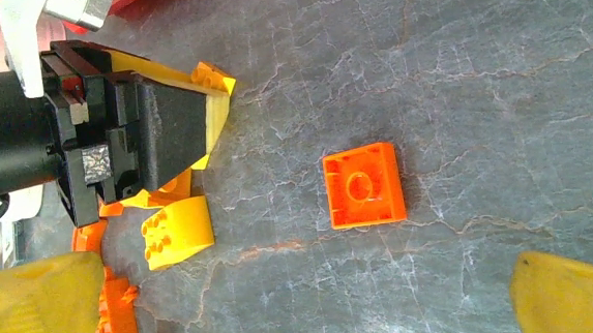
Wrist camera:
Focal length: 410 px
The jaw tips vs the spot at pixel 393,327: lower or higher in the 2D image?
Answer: Higher.
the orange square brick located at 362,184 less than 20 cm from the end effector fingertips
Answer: Yes.
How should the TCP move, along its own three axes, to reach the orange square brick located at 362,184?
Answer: 2.4 cm right, 2.9 cm down, 7.6 cm forward.
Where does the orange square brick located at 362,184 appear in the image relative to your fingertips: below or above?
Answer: Above.
